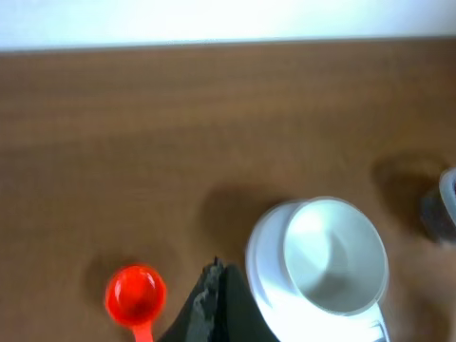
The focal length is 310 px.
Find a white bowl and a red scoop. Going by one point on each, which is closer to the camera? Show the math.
White bowl: pixel (335, 256), depth ~ 36.7 cm
Red scoop: pixel (135, 295), depth ~ 33.1 cm
Depths: 33.1 < 36.7
Closer to the camera: red scoop
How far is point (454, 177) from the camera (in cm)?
42.1
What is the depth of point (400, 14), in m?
0.58
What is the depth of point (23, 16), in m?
0.38
